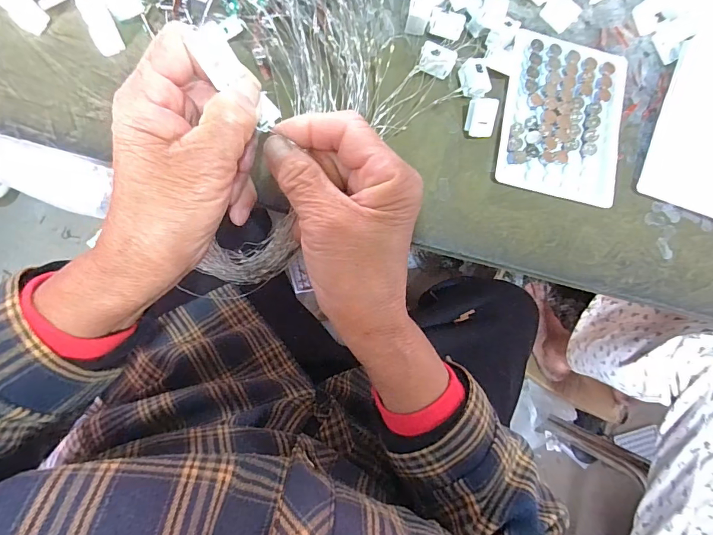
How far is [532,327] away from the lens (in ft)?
1.856

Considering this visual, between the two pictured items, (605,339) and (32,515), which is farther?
(605,339)

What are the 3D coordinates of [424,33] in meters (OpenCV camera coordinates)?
(0.053, -0.183, 0.318)

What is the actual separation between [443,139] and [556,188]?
3.84 inches

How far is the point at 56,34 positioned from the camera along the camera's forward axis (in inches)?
11.04

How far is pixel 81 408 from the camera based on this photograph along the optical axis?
254 millimetres

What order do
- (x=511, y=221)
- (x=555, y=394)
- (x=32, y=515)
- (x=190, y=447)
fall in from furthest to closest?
(x=555, y=394) > (x=511, y=221) > (x=190, y=447) > (x=32, y=515)

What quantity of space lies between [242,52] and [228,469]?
0.908 ft

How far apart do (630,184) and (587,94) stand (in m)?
0.081

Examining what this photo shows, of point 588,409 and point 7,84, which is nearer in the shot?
point 7,84

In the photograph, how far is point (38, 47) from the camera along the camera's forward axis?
0.915 ft

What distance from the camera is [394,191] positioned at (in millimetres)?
202

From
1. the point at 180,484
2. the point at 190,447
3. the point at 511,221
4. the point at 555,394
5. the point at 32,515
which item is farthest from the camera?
the point at 555,394

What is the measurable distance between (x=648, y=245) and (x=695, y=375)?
32.0 cm

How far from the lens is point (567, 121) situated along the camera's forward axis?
1.057 feet

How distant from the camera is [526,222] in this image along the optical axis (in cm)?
31.5

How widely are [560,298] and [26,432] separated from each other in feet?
3.438

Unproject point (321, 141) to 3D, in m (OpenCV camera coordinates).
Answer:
(-0.018, -0.067, 0.215)

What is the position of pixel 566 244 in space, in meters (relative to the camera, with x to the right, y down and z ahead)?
(0.166, -0.018, 0.320)

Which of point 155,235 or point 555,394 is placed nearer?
point 155,235

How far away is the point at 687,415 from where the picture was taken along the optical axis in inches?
20.86

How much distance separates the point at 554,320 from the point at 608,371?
0.247 metres

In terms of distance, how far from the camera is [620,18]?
346 millimetres
